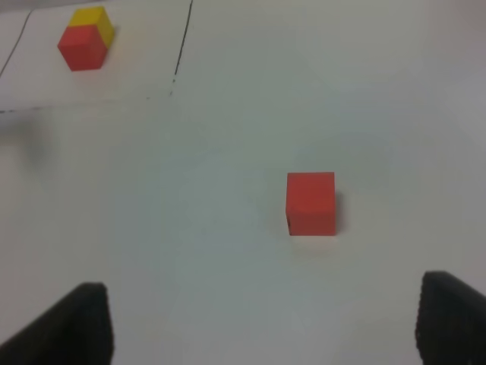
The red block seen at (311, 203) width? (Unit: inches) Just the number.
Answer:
1.6
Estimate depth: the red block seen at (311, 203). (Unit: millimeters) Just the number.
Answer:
376
